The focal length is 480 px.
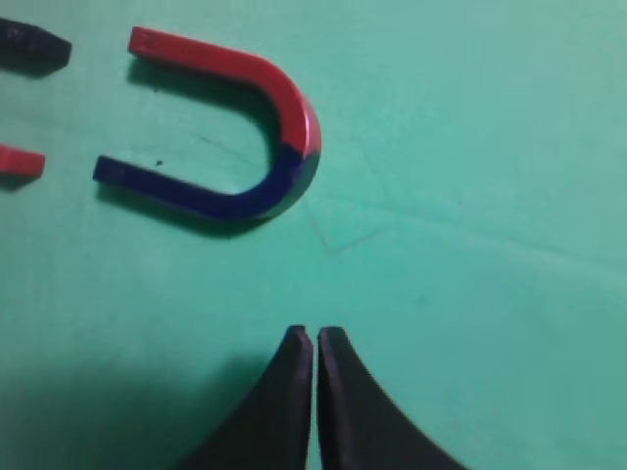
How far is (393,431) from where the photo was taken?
7.4cm

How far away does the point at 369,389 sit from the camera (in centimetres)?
8.8

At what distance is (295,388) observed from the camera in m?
0.09

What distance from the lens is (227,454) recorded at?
66 mm

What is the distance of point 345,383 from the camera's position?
0.09 metres

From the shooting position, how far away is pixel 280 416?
7.7cm

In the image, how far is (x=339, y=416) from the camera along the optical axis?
0.08m

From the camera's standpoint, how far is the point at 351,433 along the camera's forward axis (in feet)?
0.24

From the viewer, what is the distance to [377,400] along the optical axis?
84 millimetres
